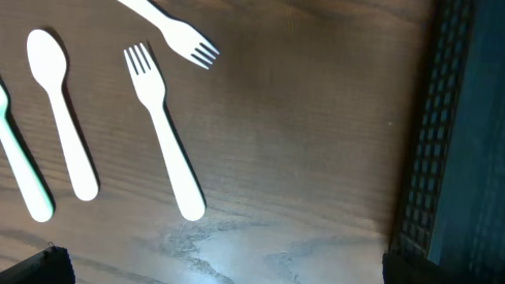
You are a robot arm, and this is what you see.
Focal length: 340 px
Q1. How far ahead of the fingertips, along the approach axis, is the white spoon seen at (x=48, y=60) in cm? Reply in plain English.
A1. The remaining forward travel before the fingers are even with the white spoon is 24 cm.

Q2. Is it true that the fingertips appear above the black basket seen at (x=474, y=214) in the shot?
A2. No.

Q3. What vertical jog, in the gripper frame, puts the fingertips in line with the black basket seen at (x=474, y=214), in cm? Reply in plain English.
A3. The up/down move of the end effector in its own frame that lines it up with the black basket seen at (x=474, y=214) is 10 cm down.

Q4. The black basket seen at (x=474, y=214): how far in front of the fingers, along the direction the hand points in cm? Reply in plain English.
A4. Depth-wise, along the approach, the black basket lies in front of the fingers by 15 cm.

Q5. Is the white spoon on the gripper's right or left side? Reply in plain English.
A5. Relative to the end effector, the white spoon falls on the left.

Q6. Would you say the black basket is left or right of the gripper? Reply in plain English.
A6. Compared with the jaws, the black basket is off to the right.

